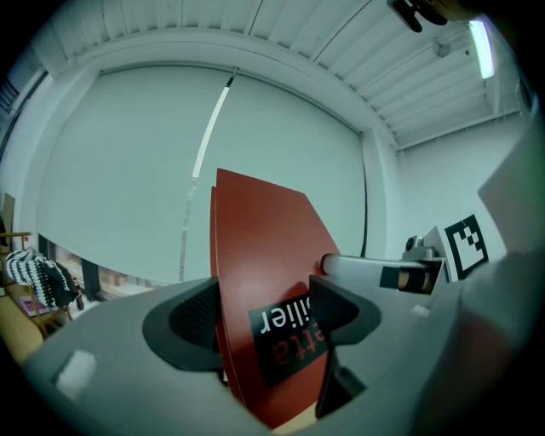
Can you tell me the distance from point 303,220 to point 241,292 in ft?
0.32

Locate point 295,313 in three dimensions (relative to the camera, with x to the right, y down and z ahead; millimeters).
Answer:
(21, 77, 84)

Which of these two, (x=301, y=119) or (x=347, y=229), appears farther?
(x=347, y=229)

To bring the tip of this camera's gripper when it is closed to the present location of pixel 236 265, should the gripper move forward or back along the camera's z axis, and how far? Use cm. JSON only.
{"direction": "back", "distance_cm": 2.1}

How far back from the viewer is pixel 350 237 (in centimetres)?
116.7

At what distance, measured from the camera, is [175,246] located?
62.1 cm

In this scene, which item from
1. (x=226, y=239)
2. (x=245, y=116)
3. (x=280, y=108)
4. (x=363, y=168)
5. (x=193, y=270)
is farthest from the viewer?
(x=363, y=168)

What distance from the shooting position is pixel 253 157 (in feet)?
2.67

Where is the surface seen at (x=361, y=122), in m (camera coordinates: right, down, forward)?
(1.229, -1.220, 1.238)

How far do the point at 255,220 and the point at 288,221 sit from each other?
3.5 centimetres

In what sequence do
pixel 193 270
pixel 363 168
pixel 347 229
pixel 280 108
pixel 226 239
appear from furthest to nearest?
1. pixel 363 168
2. pixel 347 229
3. pixel 280 108
4. pixel 193 270
5. pixel 226 239

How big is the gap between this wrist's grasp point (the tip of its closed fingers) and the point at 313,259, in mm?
40

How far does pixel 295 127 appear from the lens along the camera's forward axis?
0.97 m

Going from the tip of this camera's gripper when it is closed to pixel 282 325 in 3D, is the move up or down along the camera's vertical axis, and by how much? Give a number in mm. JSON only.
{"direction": "down", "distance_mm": 26}

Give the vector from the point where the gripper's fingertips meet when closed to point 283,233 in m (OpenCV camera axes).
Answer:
(0.007, -0.035, 0.011)

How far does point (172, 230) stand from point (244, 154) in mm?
644

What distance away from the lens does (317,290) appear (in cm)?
7.7

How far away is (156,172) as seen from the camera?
60.1 centimetres

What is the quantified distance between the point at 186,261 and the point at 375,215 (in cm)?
179.6

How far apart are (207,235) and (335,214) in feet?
3.45

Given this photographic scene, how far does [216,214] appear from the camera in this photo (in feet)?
0.34

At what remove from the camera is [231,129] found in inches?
30.38

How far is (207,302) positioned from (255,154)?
891 millimetres

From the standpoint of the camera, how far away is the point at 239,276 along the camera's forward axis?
8.5 cm

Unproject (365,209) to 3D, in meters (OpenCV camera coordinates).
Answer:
(1.170, -0.070, 1.314)
